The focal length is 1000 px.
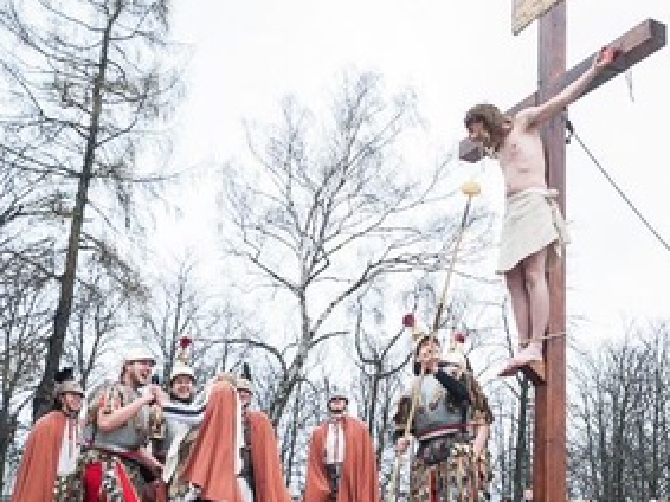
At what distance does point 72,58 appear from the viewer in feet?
67.5

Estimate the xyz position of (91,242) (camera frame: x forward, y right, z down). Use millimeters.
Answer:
(19762, -4447, -175)

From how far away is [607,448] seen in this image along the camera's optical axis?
4991 centimetres

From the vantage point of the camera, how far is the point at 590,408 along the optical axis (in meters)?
49.5

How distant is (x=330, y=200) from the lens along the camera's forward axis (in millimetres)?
24884

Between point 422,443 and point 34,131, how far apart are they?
1410cm

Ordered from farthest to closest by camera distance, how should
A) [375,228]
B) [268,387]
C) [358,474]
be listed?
[268,387], [375,228], [358,474]

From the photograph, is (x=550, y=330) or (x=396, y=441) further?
(x=396, y=441)

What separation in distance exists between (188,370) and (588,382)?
140 feet

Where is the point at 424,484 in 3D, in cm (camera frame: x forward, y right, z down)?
(823, 75, 191)

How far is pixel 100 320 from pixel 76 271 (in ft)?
40.8

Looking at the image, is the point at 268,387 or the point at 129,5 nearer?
the point at 129,5

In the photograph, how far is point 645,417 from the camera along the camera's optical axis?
49352 millimetres

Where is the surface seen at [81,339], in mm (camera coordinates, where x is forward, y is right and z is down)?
(36118, -8396, 2987)

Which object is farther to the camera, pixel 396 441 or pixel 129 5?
pixel 129 5

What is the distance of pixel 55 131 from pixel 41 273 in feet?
9.02

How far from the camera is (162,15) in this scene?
21815mm

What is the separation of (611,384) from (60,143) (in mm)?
36211

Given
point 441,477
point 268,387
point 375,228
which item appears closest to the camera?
point 441,477

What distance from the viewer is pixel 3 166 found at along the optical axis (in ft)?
66.6

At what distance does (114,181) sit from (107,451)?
1217cm

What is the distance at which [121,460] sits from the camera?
351 inches

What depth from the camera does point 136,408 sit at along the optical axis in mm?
8619
